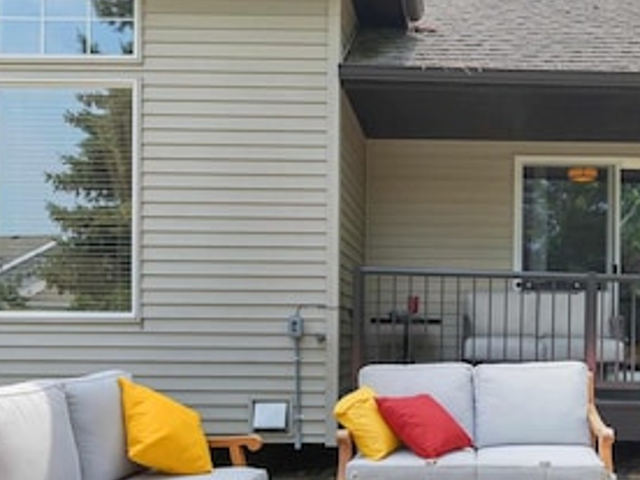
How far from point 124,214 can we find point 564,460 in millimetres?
3638

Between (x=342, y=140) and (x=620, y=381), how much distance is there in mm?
2810

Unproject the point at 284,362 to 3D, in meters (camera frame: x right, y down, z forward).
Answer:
(-0.24, 0.89, 6.20)

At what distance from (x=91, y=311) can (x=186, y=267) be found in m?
0.74

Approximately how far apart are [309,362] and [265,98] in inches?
75.7

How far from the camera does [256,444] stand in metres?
4.47

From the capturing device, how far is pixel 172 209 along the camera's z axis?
21.1 feet

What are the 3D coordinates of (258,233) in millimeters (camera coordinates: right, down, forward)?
(-413, -36, 6317)

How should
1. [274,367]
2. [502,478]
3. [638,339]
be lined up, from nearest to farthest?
[502,478] → [274,367] → [638,339]

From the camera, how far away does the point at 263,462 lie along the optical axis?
6.69m

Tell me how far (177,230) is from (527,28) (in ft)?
11.2

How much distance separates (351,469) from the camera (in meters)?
4.48

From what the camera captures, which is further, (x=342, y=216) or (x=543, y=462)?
(x=342, y=216)

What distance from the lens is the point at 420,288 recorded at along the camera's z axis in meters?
7.81

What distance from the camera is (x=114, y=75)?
6.52m

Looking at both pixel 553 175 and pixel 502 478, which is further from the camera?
pixel 553 175

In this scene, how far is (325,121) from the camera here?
20.6 ft

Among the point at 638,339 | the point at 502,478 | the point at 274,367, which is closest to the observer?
the point at 502,478

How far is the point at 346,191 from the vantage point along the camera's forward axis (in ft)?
22.5

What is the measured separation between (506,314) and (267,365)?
2.11 m

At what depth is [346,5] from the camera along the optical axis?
680 centimetres

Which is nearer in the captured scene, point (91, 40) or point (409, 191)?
point (91, 40)

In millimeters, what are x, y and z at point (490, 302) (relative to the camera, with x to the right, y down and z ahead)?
(1452, 529, 7060)
